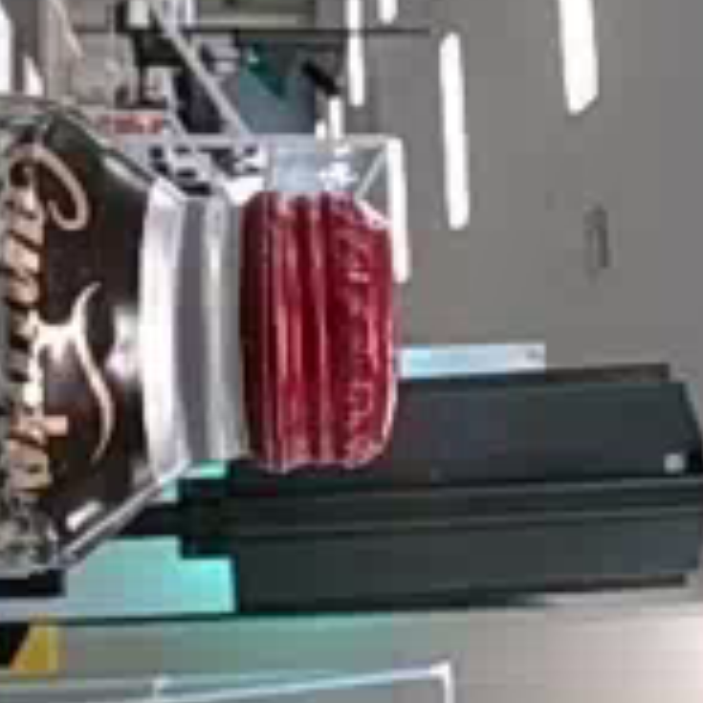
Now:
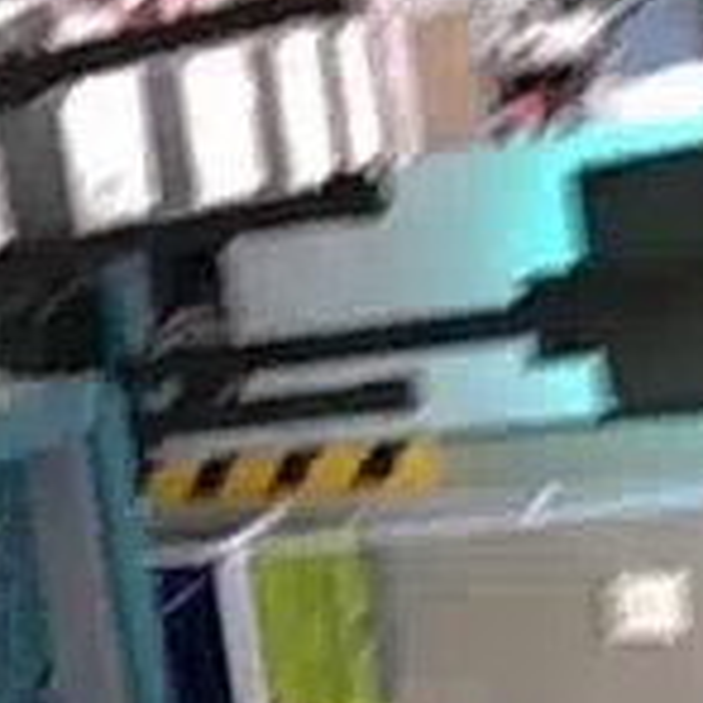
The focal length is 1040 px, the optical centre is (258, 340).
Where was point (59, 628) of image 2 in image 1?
out of view
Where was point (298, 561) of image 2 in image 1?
out of view
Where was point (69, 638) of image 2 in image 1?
out of view
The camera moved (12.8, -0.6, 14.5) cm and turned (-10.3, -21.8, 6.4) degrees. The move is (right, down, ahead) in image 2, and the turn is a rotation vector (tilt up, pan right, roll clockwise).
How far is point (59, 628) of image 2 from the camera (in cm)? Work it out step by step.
In image 1: out of view, so can't triangulate
Estimated depth ≈ 41.2 cm
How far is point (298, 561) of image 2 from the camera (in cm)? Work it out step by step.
In image 1: out of view, so can't triangulate
Estimated depth ≈ 188.8 cm
